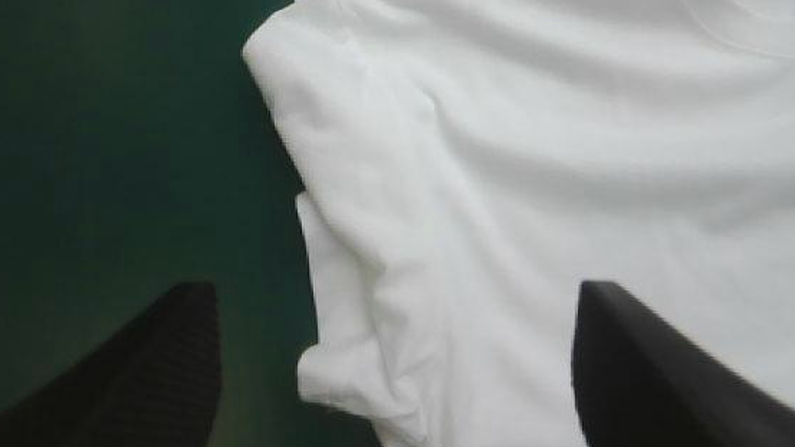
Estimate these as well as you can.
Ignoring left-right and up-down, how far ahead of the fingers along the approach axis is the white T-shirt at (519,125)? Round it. 24 centimetres
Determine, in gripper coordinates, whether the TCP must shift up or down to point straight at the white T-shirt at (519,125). down
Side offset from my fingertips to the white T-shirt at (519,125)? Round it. 6 centimetres right
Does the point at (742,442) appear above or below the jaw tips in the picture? below
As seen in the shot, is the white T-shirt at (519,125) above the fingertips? yes
